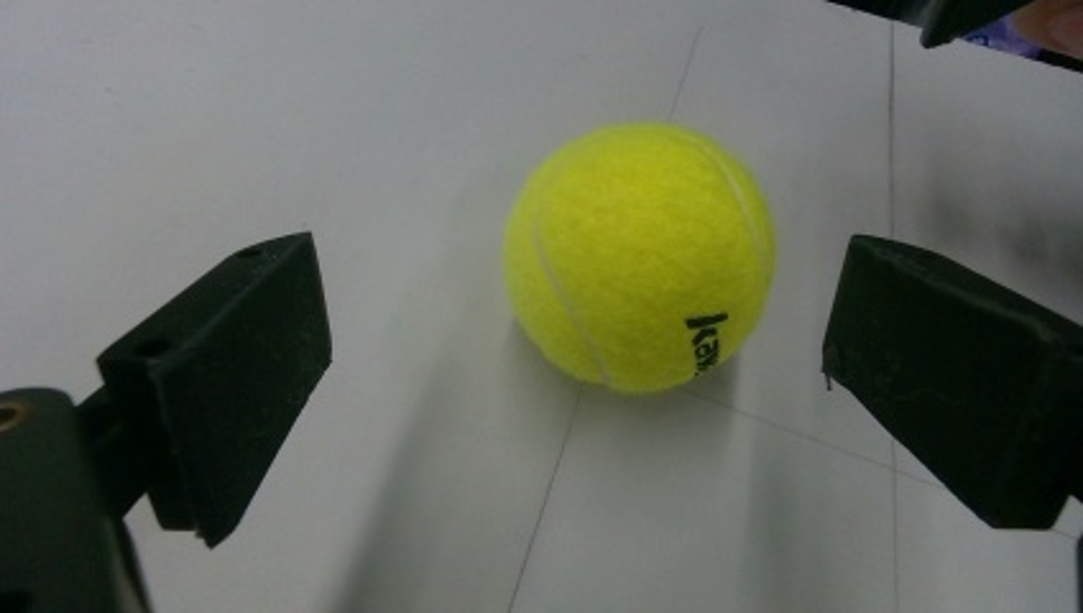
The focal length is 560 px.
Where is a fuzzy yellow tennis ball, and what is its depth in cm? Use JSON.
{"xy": [642, 236], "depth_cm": 11.1}
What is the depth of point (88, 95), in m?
0.189
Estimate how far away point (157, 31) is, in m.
0.211
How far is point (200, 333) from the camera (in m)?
0.063
